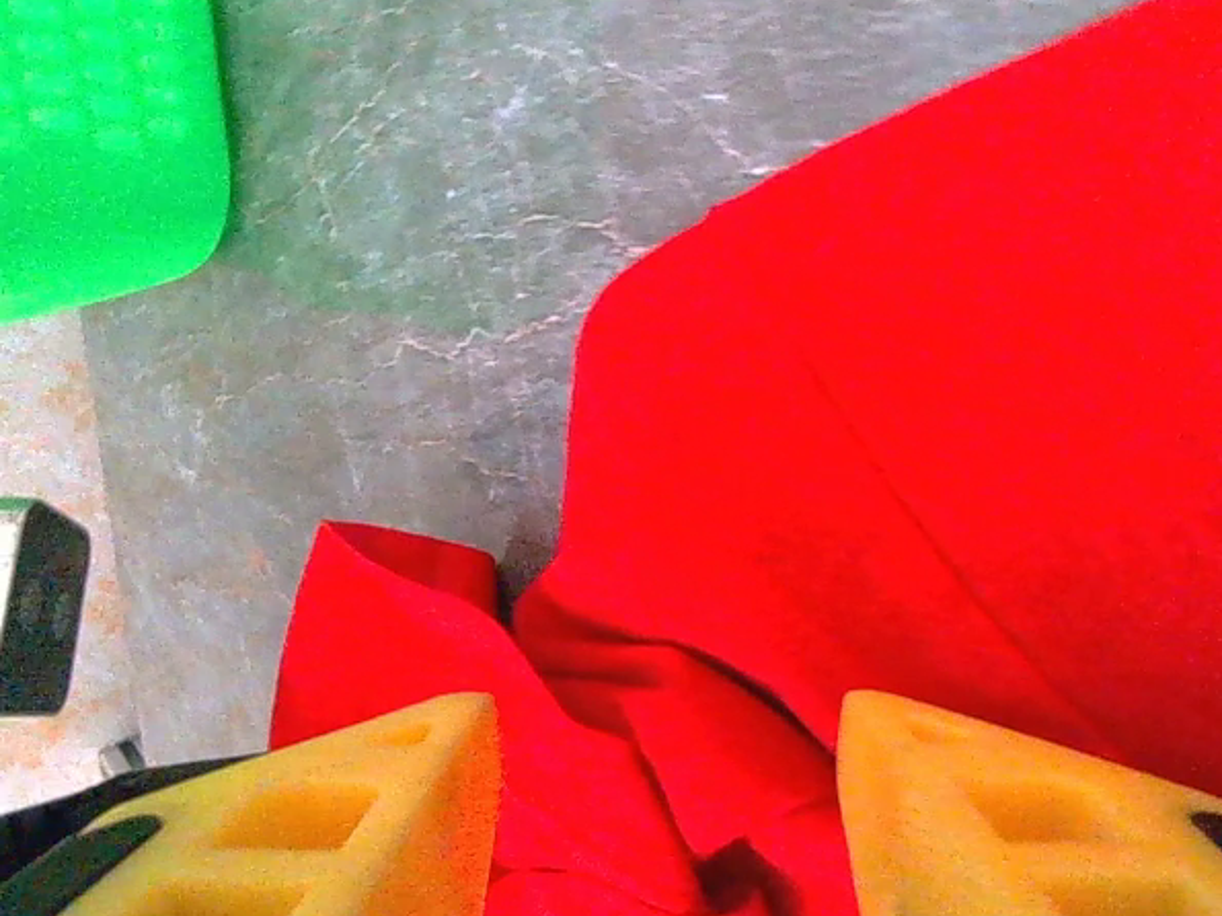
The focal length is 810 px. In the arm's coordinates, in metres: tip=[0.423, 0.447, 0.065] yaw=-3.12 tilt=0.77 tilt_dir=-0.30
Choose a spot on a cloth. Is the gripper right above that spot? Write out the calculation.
Cloth: at (941, 428)
Spot straight below the gripper: (789, 651)
Gap right in the picture ≈ 0.017 m
Gap up in the picture ≈ 0.034 m
Picture right, in the arm's axes = (cos(yaw), sin(yaw)) = (cos(-3.12), sin(-3.12)) = (-1.000, -0.022)
Picture up, in the arm's axes = (-sin(yaw), cos(yaw)) = (0.022, -1.000)
Move = gap right * picture right + gap up * picture up = 0.017 * (-1.000, -0.022) + 0.034 * (0.022, -1.000) = (-0.016, -0.034) m
Goal = tip + move = (0.423, 0.447) + (-0.016, -0.034) = (0.407, 0.413) m
Distance to move = sqrt((-0.016)^2 + (-0.034)^2) = 0.038 m
Lined up (within 0.02 m)? 0.038 >= 0.02, so no
